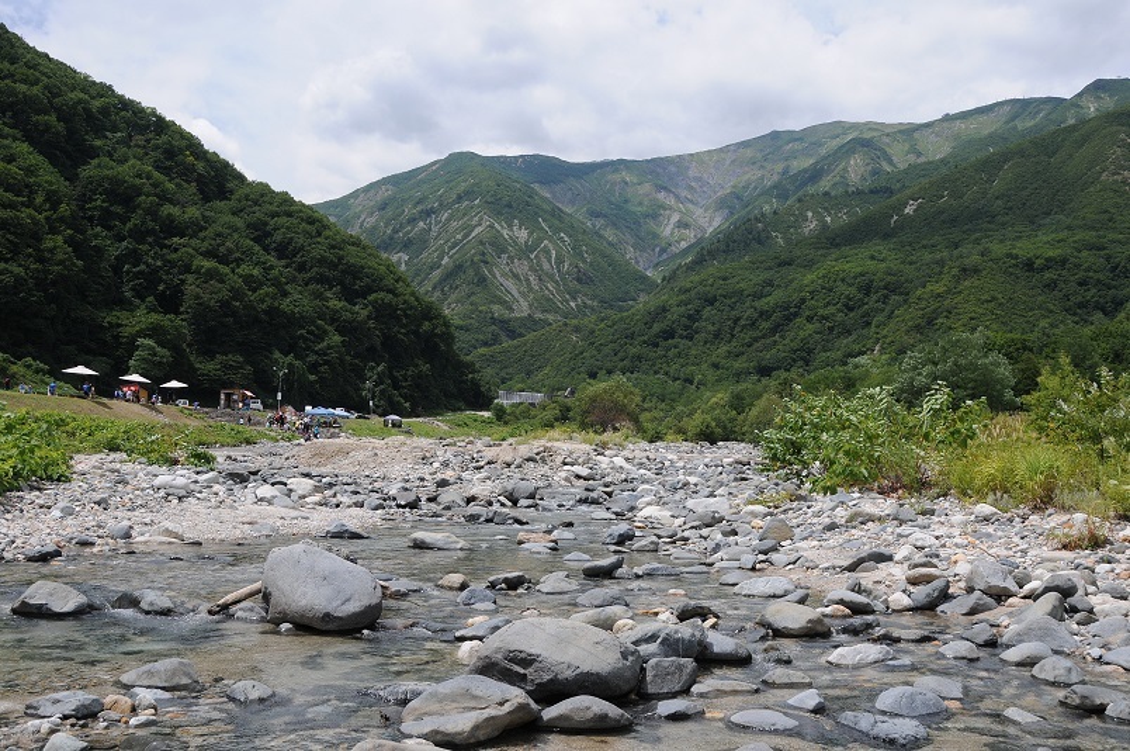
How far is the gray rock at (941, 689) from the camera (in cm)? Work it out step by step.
Opposite edges: (917, 678), (964, 697)
Actual size ≈ 36.3 cm
Size in the image = √((964 - 917)² + (697 - 678)²) = 51 px
Focal length ≈ 790 px
Depth = focal length · actual size / size in the image = 790 · 36.3 / 51 = 562.3 cm
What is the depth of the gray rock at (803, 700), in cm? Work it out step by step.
Opposite edges: (786, 701), (825, 702)
Actual size ≈ 26.3 cm
Size in the image = √((825 - 786)² + (702 - 701)²) = 39 px
Depth = focal length · actual size / size in the image = 790 · 26.3 / 39 = 532.7 cm
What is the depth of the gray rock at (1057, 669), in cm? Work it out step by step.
Opposite edges: (1036, 664), (1081, 680)
Actual size ≈ 36.4 cm
Size in the image = √((1081 - 1036)² + (680 - 664)²) = 48 px
Depth = focal length · actual size / size in the image = 790 · 36.4 / 48 = 599.1 cm
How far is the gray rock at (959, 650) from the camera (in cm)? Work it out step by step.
Opposite edges: (938, 649), (981, 653)
Actual size ≈ 36.0 cm
Size in the image = √((981 - 938)² + (653 - 649)²) = 43 px
Depth = focal length · actual size / size in the image = 790 · 36.0 / 43 = 661.4 cm
